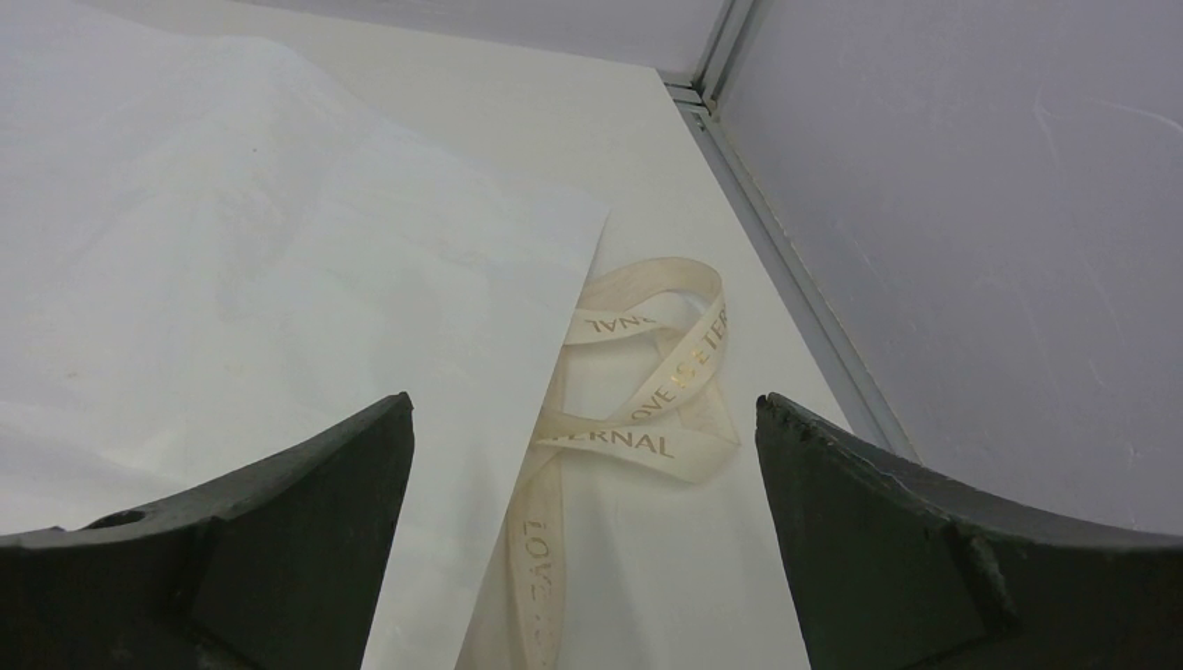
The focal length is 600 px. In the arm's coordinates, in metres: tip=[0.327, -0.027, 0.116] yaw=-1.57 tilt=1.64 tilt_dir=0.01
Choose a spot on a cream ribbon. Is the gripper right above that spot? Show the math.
Cream ribbon: pixel (684, 452)
Going straight down, the gripper lands at: (513, 567)
Gap right in the image ≈ 0.065 m
Gap up in the image ≈ 0.047 m
Image right, in the arm's axes = (cos(yaw), sin(yaw)) = (cos(-1.57), sin(-1.57)) = (0.001, -1.000)
Image up, in the arm's axes = (-sin(yaw), cos(yaw)) = (1.000, 0.001)
Move = gap right × image right + gap up × image up = 0.065 × (0.001, -1.000) + 0.047 × (1.000, 0.001) = (0.047, -0.065) m
Goal = tip + move = (0.327, -0.027) + (0.047, -0.065) = (0.374, -0.092) m
Length of the move = √(0.047² + (-0.065)²) = 0.080 m
Lined up (within 0.02 m)? 0.080 ≥ 0.02, so no
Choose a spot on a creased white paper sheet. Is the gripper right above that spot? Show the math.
Creased white paper sheet: pixel (272, 268)
Going straight down, the gripper lands at: (513, 567)
Gap right in the image ≈ -0.124 m
Gap up in the image ≈ 0.122 m
Image right, in the arm's axes = (cos(yaw), sin(yaw)) = (cos(-1.57), sin(-1.57)) = (0.001, -1.000)
Image up, in the arm's axes = (-sin(yaw), cos(yaw)) = (1.000, 0.001)
Move = gap right × image right + gap up × image up = -0.124 × (0.001, -1.000) + 0.122 × (1.000, 0.001) = (0.122, 0.124) m
Goal = tip + move = (0.327, -0.027) + (0.122, 0.124) = (0.449, 0.097) m
Length of the move = √(0.122² + 0.124²) = 0.174 m
Lined up (within 0.02 m)? 0.174 ≥ 0.02, so no
